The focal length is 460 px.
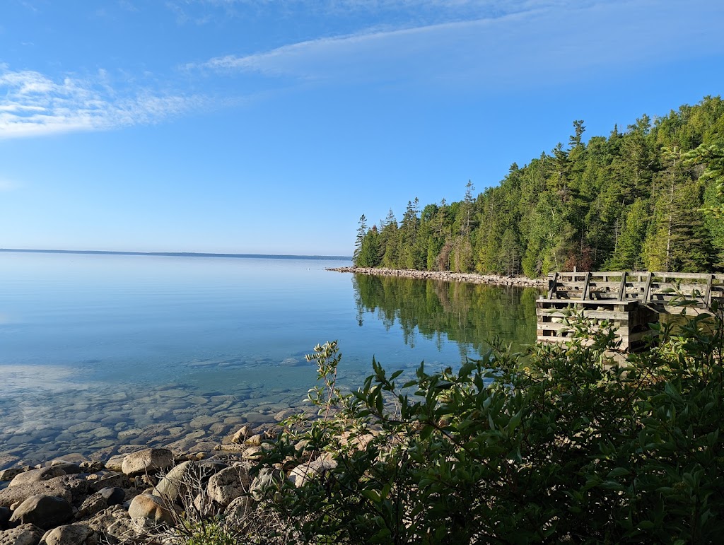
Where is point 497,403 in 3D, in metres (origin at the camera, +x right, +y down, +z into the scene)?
(0.48, 0.46, 1.62)

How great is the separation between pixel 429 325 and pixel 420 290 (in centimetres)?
3057

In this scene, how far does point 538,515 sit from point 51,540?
5888 millimetres

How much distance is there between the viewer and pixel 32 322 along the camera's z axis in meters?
26.5

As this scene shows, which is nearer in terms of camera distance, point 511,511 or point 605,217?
point 511,511

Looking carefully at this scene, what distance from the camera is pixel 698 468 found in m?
1.44

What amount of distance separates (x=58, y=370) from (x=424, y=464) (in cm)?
1875

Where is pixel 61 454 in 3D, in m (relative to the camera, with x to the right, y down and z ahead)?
(-6.26, 3.79, 9.56)

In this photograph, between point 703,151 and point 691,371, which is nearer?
point 691,371

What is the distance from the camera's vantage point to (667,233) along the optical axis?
4525cm

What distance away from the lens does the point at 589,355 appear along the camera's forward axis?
287 centimetres

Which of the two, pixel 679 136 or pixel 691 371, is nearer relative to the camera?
pixel 691 371

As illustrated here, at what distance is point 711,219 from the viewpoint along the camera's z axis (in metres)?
43.9

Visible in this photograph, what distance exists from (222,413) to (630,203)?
7135 centimetres

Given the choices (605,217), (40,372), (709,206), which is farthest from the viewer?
(605,217)

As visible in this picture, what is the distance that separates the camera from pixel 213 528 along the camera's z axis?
9.69ft

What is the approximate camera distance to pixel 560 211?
62812 mm

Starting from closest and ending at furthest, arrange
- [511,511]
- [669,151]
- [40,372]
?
[511,511] < [669,151] < [40,372]

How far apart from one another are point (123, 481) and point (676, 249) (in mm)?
50677

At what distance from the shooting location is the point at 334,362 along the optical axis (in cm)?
381

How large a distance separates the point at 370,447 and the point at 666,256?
52.0 m

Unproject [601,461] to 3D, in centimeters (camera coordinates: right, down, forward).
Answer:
(99, 79, 190)

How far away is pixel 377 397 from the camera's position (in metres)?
1.82
